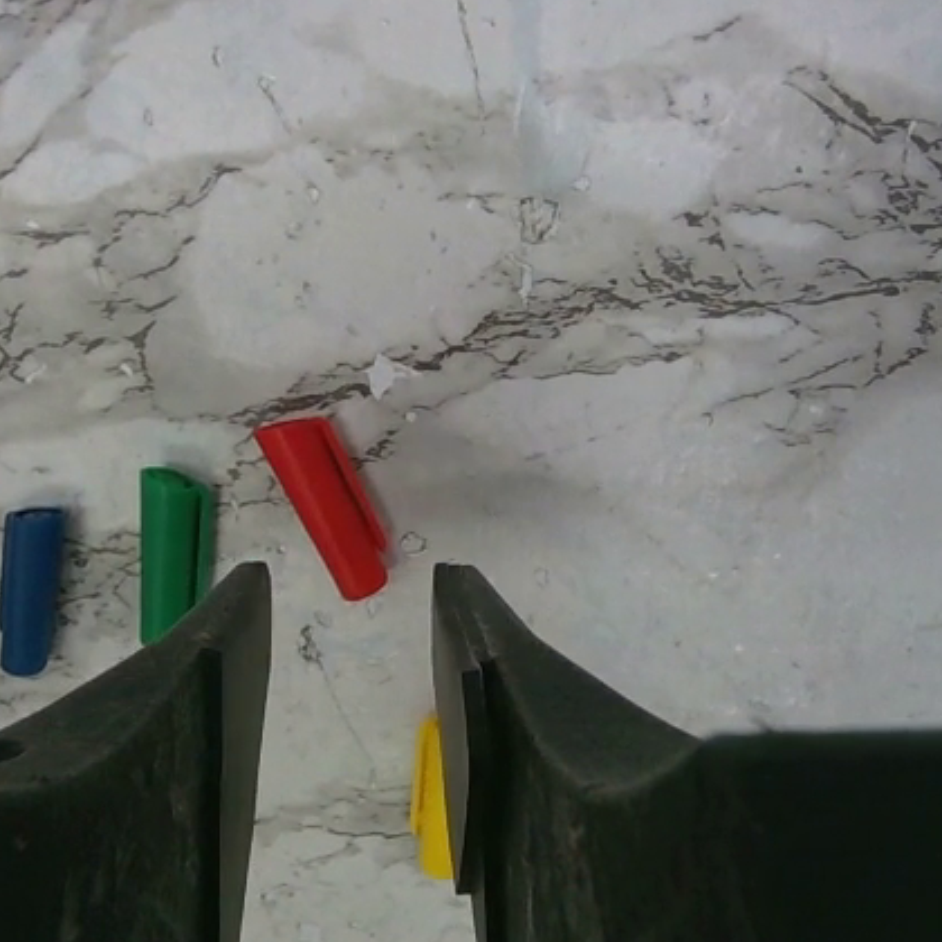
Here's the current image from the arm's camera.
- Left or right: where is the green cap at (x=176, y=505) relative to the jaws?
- Left
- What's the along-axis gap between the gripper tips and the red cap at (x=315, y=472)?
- Roughly 3.4 cm
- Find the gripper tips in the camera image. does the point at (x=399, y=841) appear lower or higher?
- Lower
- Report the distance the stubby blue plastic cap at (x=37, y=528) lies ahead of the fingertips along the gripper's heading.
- Roughly 3.4 cm
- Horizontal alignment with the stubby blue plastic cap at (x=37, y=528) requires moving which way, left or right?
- Left
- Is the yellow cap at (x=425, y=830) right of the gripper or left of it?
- Right
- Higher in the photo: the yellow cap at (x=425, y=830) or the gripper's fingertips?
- The gripper's fingertips
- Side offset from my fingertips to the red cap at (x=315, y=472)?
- Left: 0.8 cm
